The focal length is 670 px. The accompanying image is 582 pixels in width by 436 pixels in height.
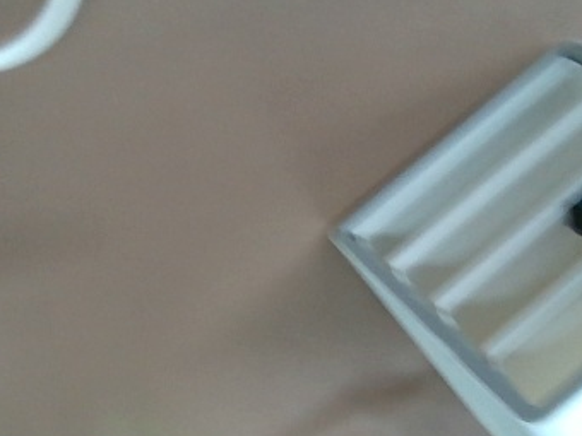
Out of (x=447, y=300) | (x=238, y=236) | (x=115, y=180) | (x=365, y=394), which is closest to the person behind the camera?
(x=447, y=300)

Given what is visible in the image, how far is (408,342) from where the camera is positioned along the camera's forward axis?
2.388 feet

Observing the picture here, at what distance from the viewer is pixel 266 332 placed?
64.9cm

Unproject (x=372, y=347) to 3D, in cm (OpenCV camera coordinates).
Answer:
(8.8, 14.2, 71.2)

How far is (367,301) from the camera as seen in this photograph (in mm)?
679

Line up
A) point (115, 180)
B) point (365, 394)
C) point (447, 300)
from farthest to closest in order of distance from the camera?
1. point (365, 394)
2. point (115, 180)
3. point (447, 300)

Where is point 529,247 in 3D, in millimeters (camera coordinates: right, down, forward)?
(182, 23, 510)

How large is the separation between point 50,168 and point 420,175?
12.41 inches

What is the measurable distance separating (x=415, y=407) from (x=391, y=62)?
1.375ft

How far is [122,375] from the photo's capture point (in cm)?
60.7

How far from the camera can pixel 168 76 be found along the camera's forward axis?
51.1 cm

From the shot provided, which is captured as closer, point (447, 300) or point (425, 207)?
point (447, 300)

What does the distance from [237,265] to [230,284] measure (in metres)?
0.020

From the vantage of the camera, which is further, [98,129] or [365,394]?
[365,394]

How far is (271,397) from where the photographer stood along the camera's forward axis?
68.7 cm

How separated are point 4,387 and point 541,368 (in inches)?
17.37

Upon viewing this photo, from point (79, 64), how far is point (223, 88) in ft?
0.360

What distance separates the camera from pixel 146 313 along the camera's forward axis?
58.9cm

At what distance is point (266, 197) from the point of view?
0.586 metres

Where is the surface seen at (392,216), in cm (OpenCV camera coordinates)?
(9.2, -0.1, 60.7)

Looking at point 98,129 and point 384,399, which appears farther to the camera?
point 384,399

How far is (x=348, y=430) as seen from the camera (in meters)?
0.754

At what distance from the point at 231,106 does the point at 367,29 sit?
0.419 ft
